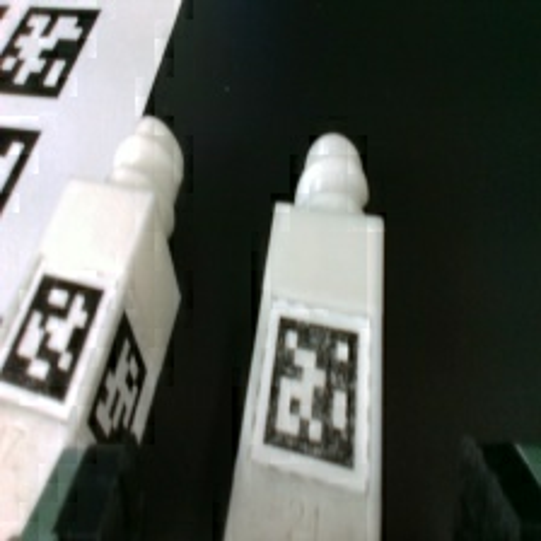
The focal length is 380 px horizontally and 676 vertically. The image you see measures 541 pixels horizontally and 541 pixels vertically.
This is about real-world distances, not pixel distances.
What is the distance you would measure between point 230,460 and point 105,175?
0.308 ft

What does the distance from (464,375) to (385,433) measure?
0.03 metres

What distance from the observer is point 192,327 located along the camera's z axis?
5.15 inches

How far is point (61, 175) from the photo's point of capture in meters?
0.16

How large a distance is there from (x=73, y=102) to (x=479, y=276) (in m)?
0.18

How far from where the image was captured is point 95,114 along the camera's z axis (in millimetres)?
179

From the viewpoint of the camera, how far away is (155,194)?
12.5 cm

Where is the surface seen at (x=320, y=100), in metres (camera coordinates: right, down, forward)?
(0.021, -0.042, 0.173)

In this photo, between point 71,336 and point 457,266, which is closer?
point 71,336

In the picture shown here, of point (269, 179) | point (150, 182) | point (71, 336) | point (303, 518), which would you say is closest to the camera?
point (303, 518)

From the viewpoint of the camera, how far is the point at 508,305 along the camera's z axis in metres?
0.13

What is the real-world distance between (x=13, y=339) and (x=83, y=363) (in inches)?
0.80

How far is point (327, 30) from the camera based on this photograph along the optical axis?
7.65 inches

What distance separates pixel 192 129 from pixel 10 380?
0.10 meters

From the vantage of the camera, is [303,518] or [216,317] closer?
[303,518]

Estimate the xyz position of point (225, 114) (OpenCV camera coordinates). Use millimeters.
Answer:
(-22, -39, 173)

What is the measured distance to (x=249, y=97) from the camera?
0.18m

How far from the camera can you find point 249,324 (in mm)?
130

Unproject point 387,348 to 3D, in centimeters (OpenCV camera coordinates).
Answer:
(3.6, 1.5, 12.3)

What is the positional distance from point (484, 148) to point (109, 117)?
0.534ft

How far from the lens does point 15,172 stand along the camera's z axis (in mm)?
167

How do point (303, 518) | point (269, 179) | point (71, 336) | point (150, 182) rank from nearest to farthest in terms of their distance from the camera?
point (303, 518), point (71, 336), point (150, 182), point (269, 179)

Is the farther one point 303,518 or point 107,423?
point 107,423
